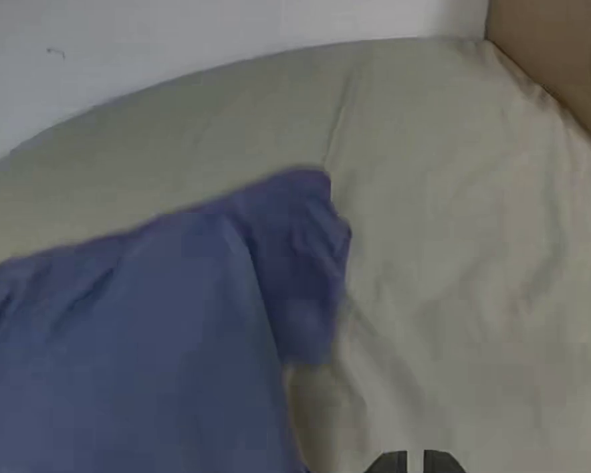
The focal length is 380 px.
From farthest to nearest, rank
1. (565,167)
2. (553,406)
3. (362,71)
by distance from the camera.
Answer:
(362,71) → (565,167) → (553,406)

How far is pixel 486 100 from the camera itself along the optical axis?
46.9 centimetres

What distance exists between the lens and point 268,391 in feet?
0.747

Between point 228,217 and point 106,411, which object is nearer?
point 106,411

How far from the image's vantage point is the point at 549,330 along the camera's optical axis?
21.8 centimetres

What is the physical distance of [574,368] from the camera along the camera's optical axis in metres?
0.193

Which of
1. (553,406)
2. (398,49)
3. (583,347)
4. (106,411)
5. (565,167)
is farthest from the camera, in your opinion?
(398,49)

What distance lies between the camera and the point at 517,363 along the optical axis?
8.20 inches

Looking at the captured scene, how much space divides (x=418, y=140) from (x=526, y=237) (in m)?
0.180

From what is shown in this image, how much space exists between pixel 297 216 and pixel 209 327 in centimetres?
11.7

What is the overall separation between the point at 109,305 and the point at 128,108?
1.768 feet

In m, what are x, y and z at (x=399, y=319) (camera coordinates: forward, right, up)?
(0.255, 0.072, -0.058)

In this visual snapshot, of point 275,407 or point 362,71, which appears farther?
point 362,71

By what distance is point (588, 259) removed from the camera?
0.251m

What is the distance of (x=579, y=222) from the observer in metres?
0.282

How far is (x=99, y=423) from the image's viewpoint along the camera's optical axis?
24.0cm

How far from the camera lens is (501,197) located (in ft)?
1.059

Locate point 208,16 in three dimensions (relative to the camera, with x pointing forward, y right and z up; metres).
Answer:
(0.705, -0.203, 0.443)

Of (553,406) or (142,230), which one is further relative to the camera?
(142,230)

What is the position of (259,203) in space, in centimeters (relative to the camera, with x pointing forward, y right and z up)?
(34.4, -3.3, 2.9)

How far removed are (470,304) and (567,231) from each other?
13.1 centimetres

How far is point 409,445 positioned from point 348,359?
0.231 feet

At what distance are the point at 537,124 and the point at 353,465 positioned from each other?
0.451 metres
